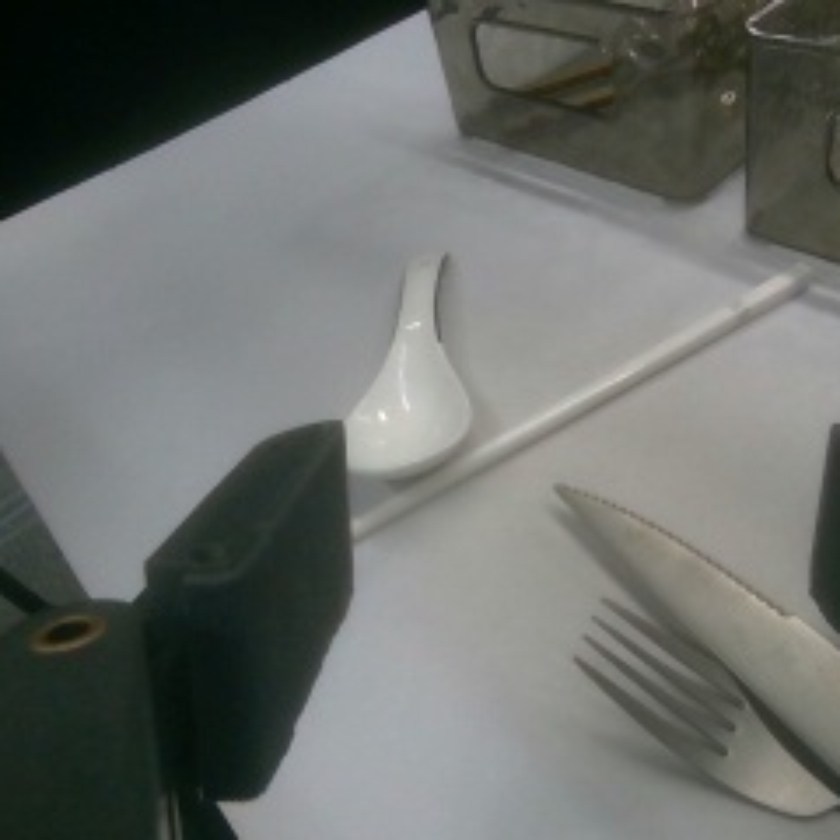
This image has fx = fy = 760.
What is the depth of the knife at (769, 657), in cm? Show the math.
True size ≈ 1.9 cm
Endpoints: (746, 683), (801, 624)
Apparent size = sqrt((801 - 746)^2 + (683 - 624)^2) = 81 px
Distance from the camera = focal length * true size / apparent size = 760 * 1.9 / 81 = 17.8 cm
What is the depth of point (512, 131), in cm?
36.0
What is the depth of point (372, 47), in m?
0.498
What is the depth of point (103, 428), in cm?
28.3
